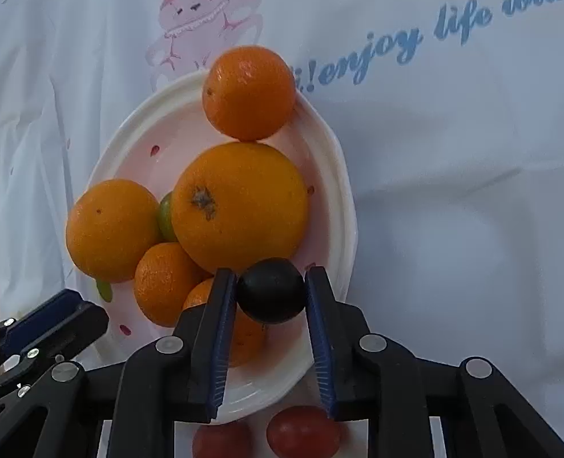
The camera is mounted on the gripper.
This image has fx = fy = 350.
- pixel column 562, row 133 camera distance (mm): 106
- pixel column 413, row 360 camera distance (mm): 74
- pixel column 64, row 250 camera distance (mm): 254
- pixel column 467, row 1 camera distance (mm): 129
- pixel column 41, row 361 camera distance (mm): 126
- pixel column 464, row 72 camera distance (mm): 131
